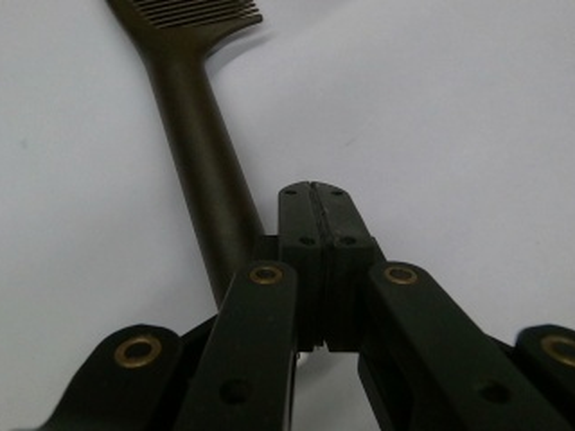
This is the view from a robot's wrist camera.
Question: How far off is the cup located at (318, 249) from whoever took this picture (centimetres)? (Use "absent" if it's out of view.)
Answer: absent

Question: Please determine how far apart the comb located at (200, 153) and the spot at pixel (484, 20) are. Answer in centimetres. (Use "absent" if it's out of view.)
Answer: About 12 centimeters.

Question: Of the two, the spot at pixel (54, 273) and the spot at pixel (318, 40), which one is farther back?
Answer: The spot at pixel (318, 40).

